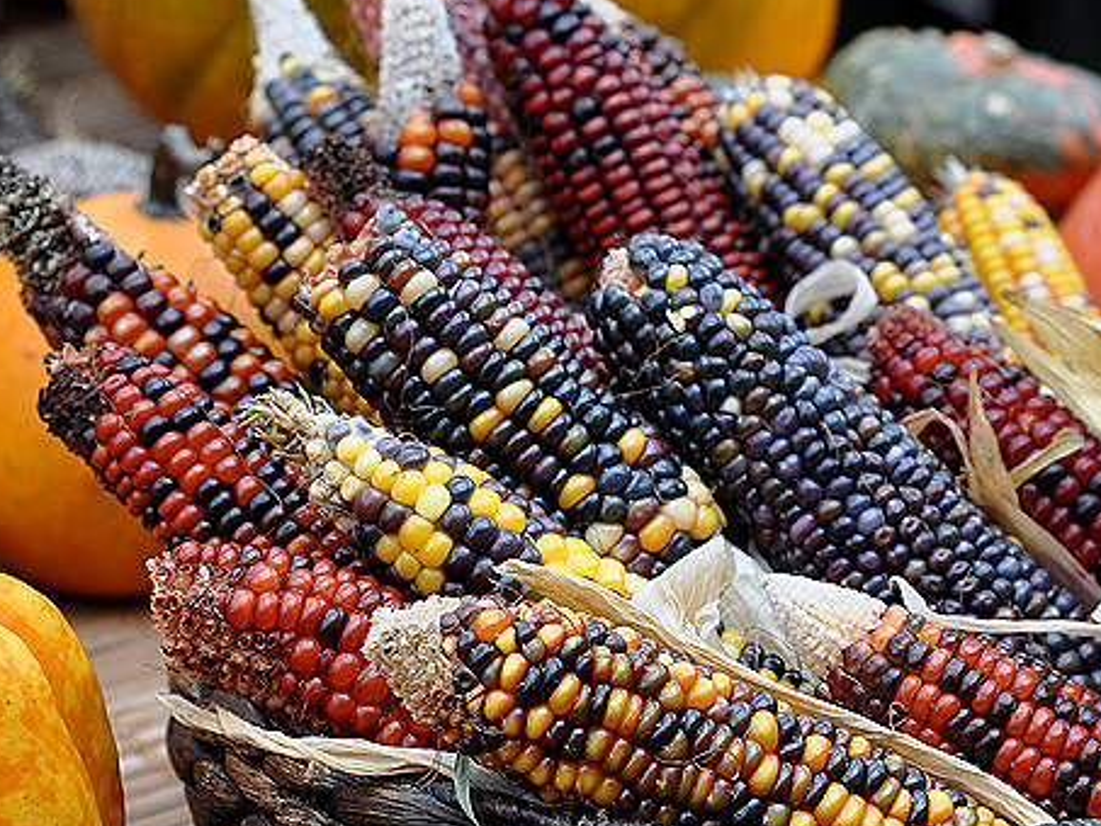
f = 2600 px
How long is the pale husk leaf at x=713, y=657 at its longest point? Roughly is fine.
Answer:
14 cm
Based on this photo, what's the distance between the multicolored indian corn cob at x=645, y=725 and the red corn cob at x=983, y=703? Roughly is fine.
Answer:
9 cm
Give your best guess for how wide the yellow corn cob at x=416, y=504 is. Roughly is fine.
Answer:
3 cm
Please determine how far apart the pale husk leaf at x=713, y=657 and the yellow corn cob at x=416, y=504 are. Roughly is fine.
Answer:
8 cm
